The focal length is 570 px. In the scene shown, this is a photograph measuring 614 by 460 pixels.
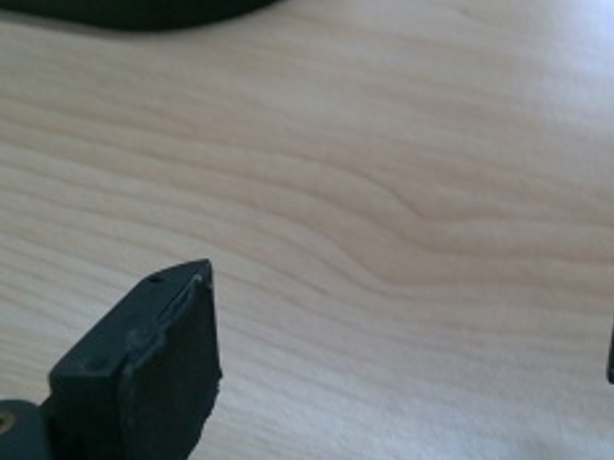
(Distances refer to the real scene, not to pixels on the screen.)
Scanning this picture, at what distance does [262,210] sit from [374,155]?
0.04 m

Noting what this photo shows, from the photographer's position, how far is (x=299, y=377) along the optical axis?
0.15 meters

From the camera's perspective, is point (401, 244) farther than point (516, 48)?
No

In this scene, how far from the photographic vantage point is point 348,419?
13.7 cm

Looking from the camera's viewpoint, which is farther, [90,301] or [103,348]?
[90,301]

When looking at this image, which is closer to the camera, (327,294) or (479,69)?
(327,294)

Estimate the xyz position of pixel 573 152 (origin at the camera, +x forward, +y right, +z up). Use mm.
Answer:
(177, 86, 25)

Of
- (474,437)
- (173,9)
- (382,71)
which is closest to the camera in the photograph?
(474,437)

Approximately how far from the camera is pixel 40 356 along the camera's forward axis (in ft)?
0.54

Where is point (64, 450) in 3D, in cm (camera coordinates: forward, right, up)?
(6.8, -2.8, -2.6)

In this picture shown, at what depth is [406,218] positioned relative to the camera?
17.2 cm

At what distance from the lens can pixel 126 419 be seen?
0.07 metres

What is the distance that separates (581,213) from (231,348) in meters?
0.11

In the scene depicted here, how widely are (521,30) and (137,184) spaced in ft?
0.51

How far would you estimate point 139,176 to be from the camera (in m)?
0.20

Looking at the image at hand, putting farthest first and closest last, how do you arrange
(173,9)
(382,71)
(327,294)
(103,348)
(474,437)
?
(173,9) → (382,71) → (327,294) → (474,437) → (103,348)

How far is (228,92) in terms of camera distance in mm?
222

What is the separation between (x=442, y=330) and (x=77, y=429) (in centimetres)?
10.1

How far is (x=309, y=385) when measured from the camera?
0.474ft

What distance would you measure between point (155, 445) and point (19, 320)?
0.390 feet

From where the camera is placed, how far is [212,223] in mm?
183

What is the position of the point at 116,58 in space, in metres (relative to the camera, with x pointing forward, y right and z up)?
(0.247, -0.078, 0.070)

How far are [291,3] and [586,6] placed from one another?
12.2 centimetres
